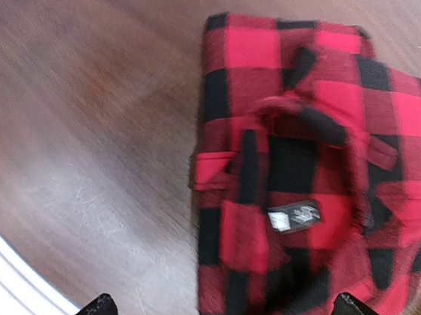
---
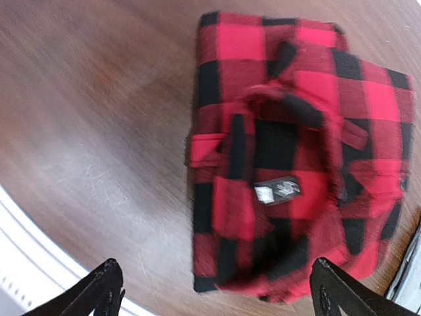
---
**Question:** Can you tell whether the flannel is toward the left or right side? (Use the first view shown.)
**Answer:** right

